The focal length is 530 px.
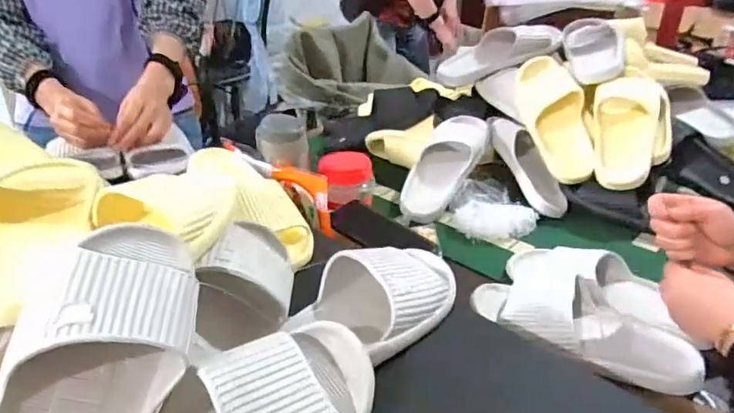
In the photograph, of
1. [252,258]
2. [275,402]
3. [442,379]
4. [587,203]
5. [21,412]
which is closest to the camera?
[21,412]

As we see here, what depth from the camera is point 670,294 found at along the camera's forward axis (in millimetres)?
626

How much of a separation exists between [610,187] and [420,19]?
4.848ft

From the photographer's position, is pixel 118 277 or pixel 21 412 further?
pixel 118 277

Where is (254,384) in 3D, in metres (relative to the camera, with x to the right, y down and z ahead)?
(-0.081, 0.128, 0.382)

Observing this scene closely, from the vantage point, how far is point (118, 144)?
828mm

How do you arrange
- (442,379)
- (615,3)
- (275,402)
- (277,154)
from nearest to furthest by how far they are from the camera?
(275,402) → (442,379) → (277,154) → (615,3)

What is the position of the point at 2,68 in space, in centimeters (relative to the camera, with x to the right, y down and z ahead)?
(-59.7, -22.6, 87.4)

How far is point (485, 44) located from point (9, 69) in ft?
2.975

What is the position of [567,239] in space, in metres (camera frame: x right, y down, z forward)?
(0.368, 0.060, 0.982)

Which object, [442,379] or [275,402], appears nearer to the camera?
[275,402]

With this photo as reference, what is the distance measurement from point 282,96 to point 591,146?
986 millimetres

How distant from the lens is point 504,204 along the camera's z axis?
963 millimetres

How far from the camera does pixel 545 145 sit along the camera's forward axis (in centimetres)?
101.8

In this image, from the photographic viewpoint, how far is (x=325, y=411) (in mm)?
401

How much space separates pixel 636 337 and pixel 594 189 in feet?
1.305

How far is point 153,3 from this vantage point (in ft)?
3.207

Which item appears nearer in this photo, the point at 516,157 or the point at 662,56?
the point at 516,157

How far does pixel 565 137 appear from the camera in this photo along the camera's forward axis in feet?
3.287

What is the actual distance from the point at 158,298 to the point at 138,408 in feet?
0.245

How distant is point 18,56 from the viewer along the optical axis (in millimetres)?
883

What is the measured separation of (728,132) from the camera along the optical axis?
108.2 cm

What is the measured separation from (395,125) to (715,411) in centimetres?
82.1
